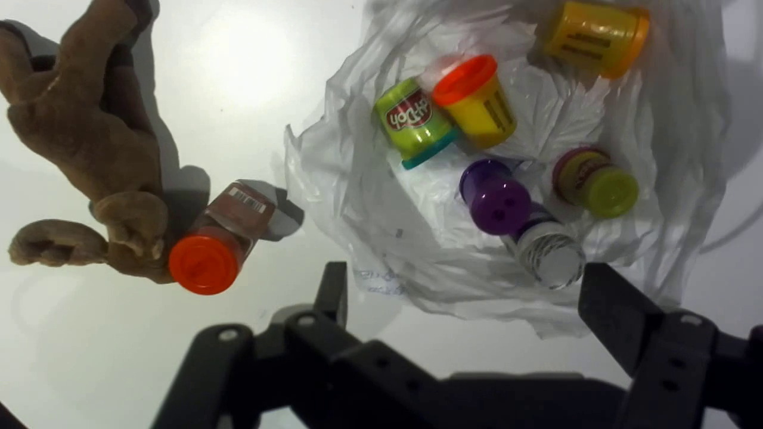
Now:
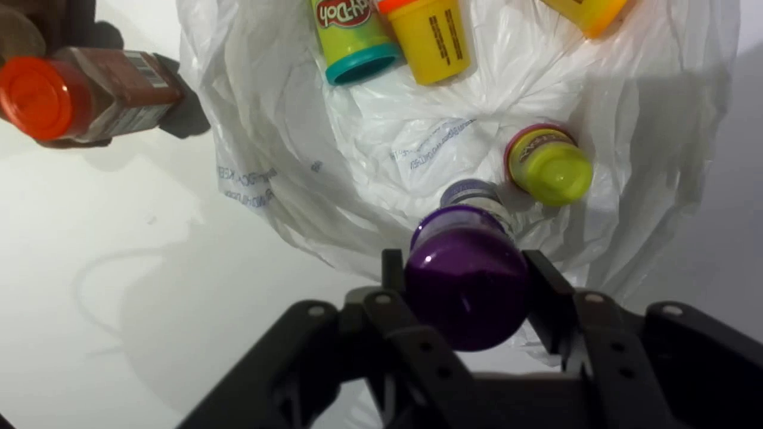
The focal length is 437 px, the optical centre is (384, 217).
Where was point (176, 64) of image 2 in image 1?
[259, 182]
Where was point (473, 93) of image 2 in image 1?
[518, 142]
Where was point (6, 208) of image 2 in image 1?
[128, 340]
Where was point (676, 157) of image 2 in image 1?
[696, 155]
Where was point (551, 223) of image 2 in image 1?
[604, 224]
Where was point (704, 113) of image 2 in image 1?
[712, 122]
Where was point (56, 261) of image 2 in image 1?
hidden
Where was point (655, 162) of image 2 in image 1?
[678, 161]
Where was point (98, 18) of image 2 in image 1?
[182, 163]
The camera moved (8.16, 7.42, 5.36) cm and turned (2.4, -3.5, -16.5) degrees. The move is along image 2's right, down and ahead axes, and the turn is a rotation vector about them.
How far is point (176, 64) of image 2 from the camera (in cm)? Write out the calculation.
Same point in image 1: (259, 182)
Lens distortion: small
With the camera's turn undone = (259, 182) rotated by (-2.4, 3.5, 16.5) degrees = (300, 171)
Parallax in x = 300 - 176 = 124 px
Pixels from centre = 300 - 384 = -84 px
Depth = (focal length * move right - pixels from centre * move ahead) / parallax = (437 * 8.16 - (-84) * 5.36) / 124 = (3565.92 - (-450.24)) / 124 = 4016.16 / 124 = 32.4 cm
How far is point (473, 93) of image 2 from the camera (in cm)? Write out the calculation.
Same point in image 1: (518, 142)
Lens distortion: small
With the camera's turn undone = (518, 142) rotated by (-2.4, 3.5, 16.5) degrees = (560, 205)
Parallax in y = 205 - 93 = 112 px
Pixels from centre = 205 - 217 = -12 px
Depth = (focal length * move down - pixels from centre * move ahead) / parallax = (437 * 7.42 - (-12) * 5.36) / 112 = (3242.54 - (-64.32)) / 112 = 3306.86 / 112 = 29.5 cm
